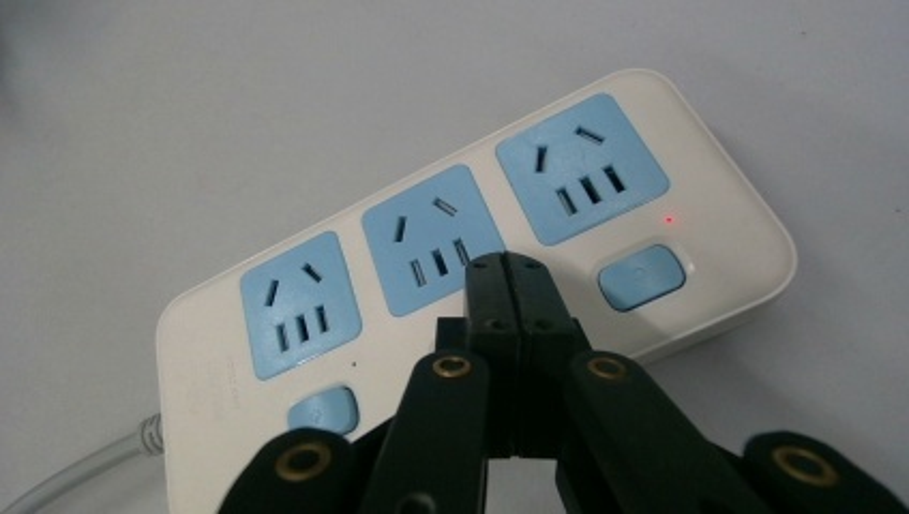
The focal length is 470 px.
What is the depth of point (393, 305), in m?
0.119
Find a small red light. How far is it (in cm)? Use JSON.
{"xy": [669, 221], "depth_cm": 10.6}
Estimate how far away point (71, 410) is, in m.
0.181
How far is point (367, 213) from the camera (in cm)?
13.1
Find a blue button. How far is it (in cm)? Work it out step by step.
Pixel: (642, 277)
Edge pixels: (603, 295), (679, 260)
Apparent size = √((679 − 603)² + (295 − 260)²) = 84 px
Real size ≈ 1.8 cm
Depth = focal length × real size / apparent size = 470 × 1.8 / 84 = 10.1 cm
